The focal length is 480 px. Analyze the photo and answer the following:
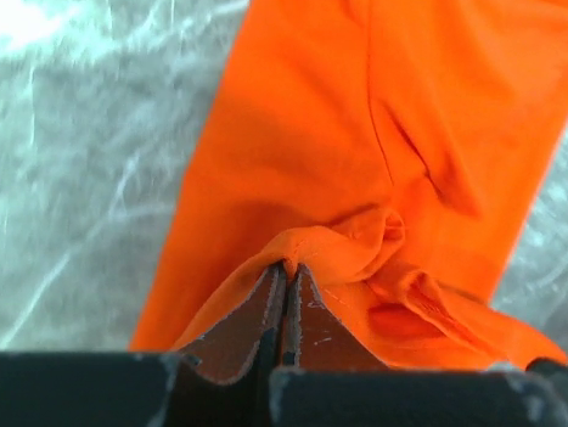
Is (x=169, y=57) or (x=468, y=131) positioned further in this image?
(x=468, y=131)

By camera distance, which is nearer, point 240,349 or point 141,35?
point 240,349

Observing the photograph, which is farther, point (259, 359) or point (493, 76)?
point (493, 76)

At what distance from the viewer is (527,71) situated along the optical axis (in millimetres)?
250

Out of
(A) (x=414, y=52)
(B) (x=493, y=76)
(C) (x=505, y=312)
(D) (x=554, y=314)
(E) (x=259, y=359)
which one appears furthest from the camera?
(D) (x=554, y=314)

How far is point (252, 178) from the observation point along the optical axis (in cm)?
20.8

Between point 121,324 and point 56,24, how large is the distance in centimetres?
12.2

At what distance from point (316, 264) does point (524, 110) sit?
16.2cm

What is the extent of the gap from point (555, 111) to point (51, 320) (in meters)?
0.29

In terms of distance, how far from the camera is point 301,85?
8.03 inches

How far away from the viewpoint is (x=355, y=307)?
0.23 metres

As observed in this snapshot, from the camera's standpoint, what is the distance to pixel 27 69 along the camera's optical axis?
0.17 m

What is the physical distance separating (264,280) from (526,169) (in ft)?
0.72

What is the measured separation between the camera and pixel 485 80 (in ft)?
0.77

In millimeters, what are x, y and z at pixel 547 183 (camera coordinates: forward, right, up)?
(302, 173, 20)

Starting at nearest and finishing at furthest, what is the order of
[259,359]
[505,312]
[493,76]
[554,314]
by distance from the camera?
[259,359] → [493,76] → [505,312] → [554,314]

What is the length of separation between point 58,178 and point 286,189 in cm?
9.1

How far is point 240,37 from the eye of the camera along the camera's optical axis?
19.6 centimetres

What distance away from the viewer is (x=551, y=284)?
1.095 ft

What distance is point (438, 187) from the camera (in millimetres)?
239

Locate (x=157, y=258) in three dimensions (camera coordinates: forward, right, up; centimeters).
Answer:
(21.0, -5.5, -2.0)

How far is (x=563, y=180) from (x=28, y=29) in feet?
1.03

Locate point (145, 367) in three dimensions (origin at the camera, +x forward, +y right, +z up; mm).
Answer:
(34, -10, -11)
